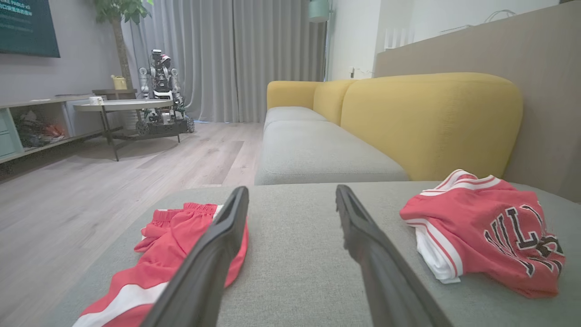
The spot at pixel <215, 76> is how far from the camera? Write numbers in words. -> Three hundred twenty-five centimetres.
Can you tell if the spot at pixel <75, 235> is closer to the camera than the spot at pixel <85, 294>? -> No.
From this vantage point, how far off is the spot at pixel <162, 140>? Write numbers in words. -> Two hundred thirty-seven centimetres.
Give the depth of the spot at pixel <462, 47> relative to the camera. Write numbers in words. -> Ninety-four centimetres.
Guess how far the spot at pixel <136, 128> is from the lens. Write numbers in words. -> Two hundred forty-three centimetres.
